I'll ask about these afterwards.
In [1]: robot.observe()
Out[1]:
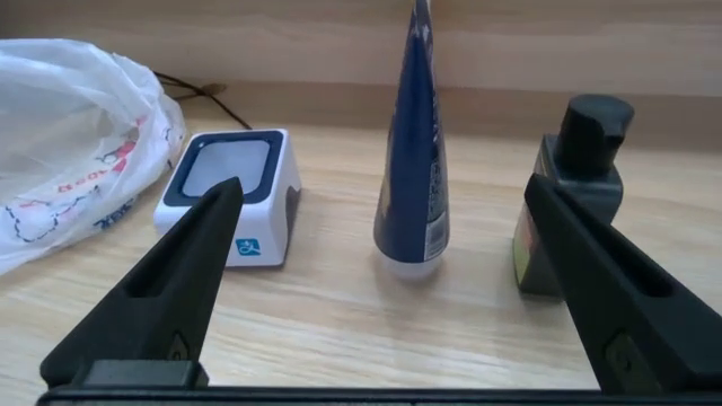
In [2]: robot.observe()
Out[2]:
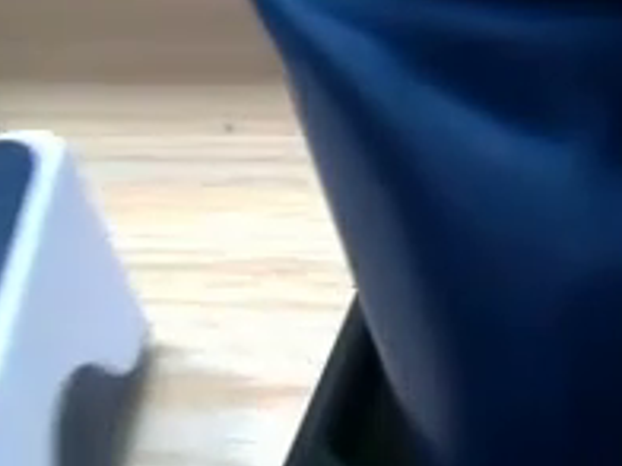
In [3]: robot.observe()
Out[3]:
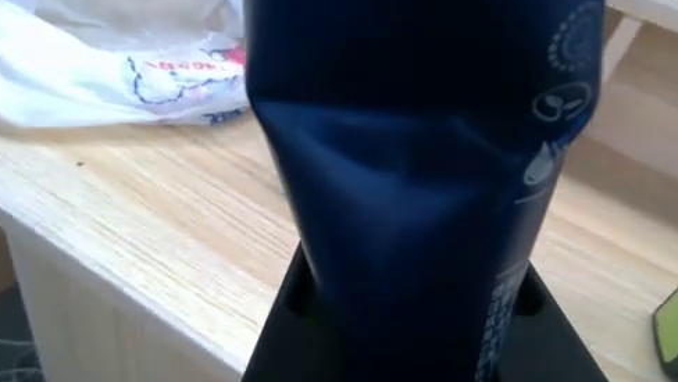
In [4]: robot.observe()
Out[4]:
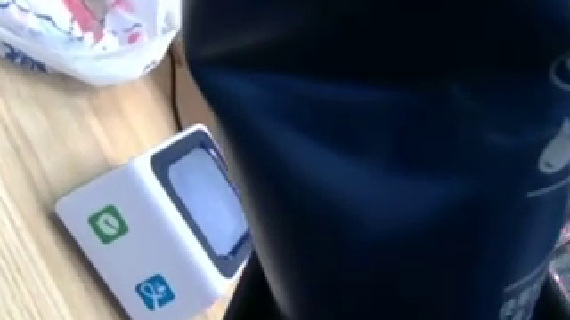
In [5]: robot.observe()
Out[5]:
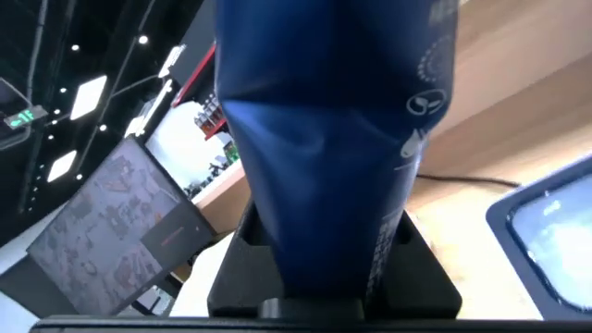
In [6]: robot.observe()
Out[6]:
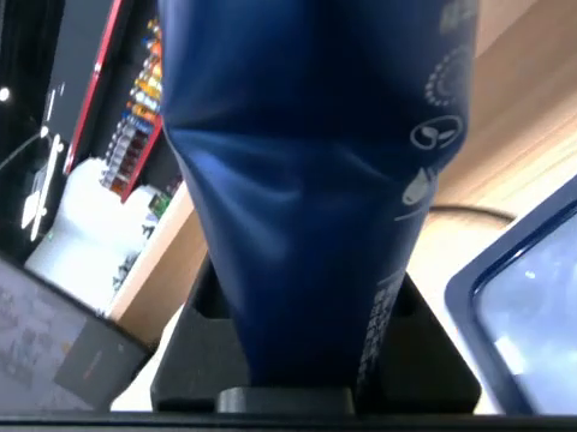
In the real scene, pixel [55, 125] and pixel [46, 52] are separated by 238 cm, point to point.
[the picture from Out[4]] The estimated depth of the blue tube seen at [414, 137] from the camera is 5 cm.
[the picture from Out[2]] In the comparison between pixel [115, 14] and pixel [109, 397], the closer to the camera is pixel [109, 397].
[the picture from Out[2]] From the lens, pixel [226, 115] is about 37 cm away.
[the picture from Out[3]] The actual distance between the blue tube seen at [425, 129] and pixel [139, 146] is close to 34 cm.
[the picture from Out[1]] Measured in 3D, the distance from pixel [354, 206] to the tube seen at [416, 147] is 17 cm.
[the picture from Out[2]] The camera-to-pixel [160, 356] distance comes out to 29 cm.
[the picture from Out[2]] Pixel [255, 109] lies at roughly 37 cm from the camera.
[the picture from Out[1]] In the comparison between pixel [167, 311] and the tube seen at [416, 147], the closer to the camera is pixel [167, 311].
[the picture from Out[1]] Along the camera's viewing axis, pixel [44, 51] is 42 cm out.
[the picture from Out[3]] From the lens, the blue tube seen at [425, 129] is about 5 cm away.
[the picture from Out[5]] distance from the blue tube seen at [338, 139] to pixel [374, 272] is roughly 3 cm
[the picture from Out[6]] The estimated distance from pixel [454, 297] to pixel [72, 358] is 63 cm.
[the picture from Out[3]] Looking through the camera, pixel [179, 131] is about 37 cm away.
